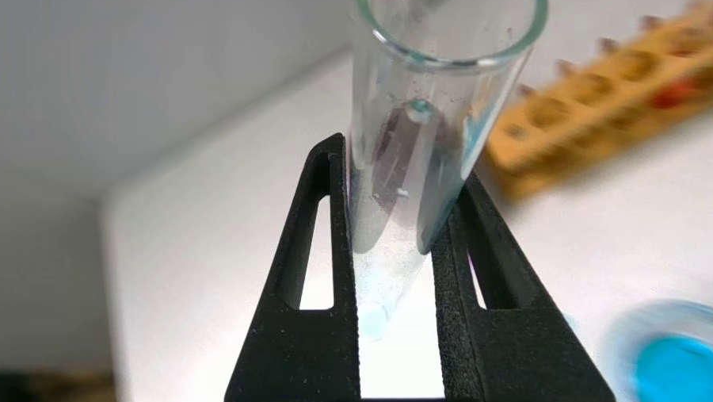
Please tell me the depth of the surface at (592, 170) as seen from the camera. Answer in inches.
Roughly 15.2 inches from the viewpoint.
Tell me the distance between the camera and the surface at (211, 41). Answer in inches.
The camera is 17.5 inches from the surface at (211, 41).
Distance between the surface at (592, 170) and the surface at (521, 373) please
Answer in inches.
approx 13.9 inches
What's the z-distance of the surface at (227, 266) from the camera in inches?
19.3 inches from the camera.
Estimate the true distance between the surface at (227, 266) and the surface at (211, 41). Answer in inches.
About 8.2 inches apart.
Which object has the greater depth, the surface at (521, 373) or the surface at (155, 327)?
The surface at (155, 327) is further away.
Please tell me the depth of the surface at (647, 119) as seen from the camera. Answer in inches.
Roughly 14.5 inches.
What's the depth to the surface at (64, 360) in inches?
39.2 inches, roughly.
